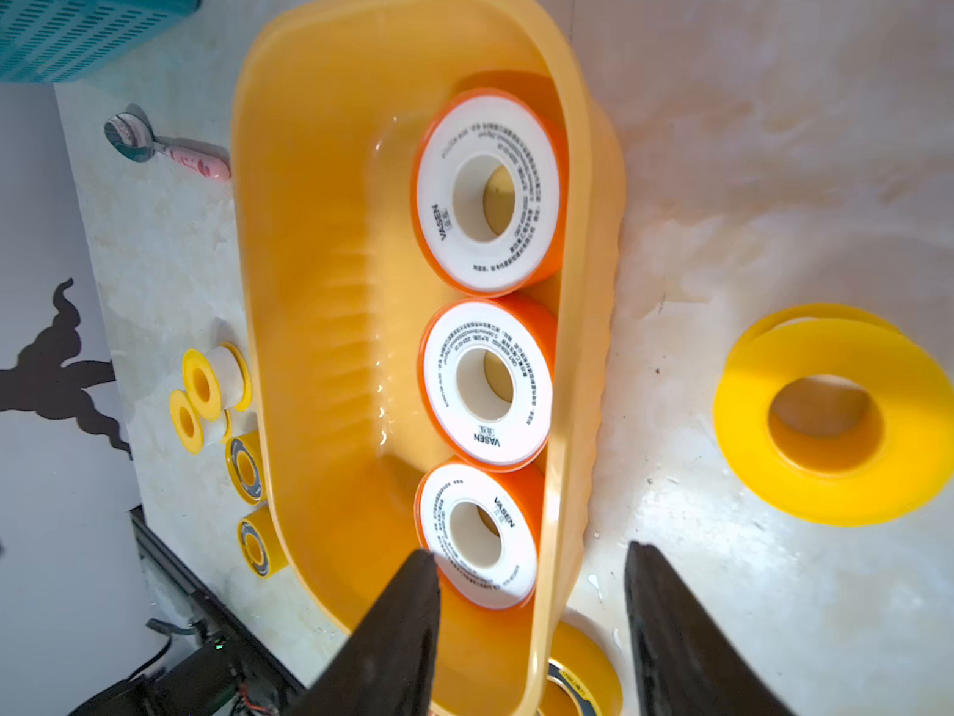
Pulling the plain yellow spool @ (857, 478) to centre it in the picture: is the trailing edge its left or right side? right
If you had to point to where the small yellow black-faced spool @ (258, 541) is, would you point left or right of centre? left
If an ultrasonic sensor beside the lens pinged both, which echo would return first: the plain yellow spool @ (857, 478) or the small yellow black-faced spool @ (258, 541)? the plain yellow spool
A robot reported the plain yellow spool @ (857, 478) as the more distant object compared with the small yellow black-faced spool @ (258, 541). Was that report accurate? no
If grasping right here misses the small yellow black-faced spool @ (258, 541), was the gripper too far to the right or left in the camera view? right
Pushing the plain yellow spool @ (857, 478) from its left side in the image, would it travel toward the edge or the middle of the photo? the edge
